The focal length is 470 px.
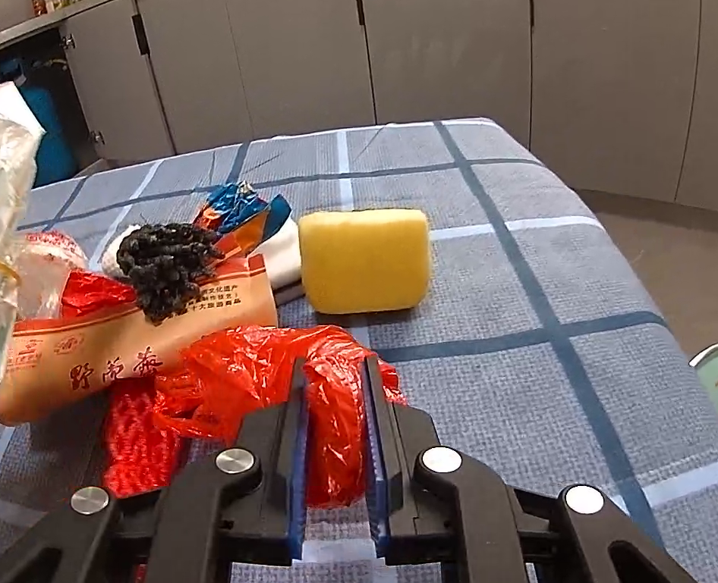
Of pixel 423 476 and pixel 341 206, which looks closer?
pixel 423 476

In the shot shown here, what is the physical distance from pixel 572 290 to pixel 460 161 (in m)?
0.187

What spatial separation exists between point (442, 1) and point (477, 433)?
1073mm

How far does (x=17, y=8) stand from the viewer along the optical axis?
1.492 metres

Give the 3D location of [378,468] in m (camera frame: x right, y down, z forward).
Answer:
(0.004, 0.032, 0.080)

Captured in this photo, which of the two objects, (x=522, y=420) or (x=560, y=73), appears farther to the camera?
(x=560, y=73)

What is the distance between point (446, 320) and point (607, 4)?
3.264ft

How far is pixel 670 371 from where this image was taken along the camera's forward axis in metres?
0.203

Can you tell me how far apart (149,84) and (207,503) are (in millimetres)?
1721

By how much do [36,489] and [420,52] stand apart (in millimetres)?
1172

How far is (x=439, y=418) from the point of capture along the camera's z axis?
0.688 feet

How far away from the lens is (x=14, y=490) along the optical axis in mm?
180

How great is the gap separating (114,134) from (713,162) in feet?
6.843

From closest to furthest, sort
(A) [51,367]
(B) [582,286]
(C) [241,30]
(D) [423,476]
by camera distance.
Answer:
(D) [423,476], (A) [51,367], (B) [582,286], (C) [241,30]

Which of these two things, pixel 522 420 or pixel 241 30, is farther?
pixel 241 30

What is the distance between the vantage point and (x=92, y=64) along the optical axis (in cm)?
145.2

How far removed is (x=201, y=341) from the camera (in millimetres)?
150

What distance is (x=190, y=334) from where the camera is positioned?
0.203 m

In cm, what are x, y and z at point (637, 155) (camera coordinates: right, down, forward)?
(71.5, -32.9, 100.5)

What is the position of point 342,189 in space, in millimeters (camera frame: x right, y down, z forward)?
(-13, -85, 382)

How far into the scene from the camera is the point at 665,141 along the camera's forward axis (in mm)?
945

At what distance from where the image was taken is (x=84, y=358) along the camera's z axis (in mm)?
196

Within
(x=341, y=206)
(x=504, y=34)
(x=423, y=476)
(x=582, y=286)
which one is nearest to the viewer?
(x=423, y=476)
